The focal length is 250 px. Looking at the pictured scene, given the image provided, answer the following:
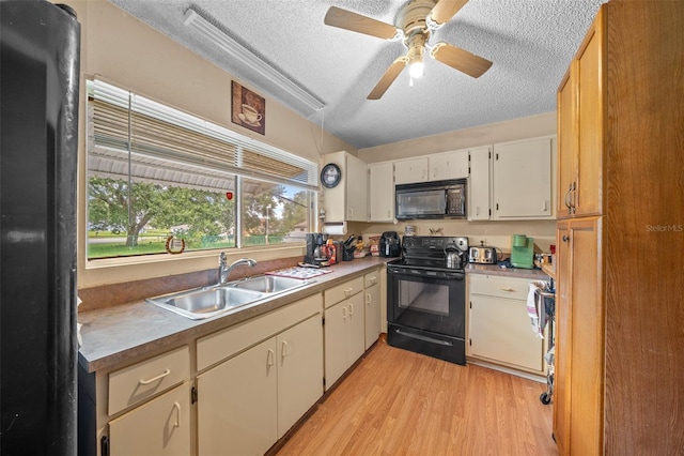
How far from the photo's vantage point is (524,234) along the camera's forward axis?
2.54 m

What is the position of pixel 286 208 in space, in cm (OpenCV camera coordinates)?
(-55, -20, 246)

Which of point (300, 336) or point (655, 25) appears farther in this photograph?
point (300, 336)

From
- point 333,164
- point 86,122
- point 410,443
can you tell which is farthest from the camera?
point 333,164

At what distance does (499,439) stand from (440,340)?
858 mm

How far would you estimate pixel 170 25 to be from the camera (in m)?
1.40

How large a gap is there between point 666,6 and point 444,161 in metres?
2.00

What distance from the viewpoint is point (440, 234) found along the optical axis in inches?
117

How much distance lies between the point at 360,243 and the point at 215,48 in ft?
7.45

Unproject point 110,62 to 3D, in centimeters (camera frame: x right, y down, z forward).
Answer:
(-119, -85, 126)

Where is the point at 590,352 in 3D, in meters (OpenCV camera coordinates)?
(0.87, 0.44, 0.86)

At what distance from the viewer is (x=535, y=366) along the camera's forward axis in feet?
6.58

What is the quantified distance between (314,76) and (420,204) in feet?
5.61

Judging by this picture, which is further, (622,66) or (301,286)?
(301,286)

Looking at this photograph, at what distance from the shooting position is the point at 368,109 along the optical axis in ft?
7.78

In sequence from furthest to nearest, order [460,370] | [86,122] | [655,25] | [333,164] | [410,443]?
[333,164], [460,370], [410,443], [86,122], [655,25]

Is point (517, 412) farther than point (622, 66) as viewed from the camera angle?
Yes

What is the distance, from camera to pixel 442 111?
7.93 feet

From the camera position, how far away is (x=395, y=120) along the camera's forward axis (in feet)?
8.57

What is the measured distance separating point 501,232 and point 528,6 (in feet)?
6.56

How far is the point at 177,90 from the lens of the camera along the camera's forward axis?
1530 millimetres

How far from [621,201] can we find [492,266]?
176 centimetres

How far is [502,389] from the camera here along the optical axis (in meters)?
1.94
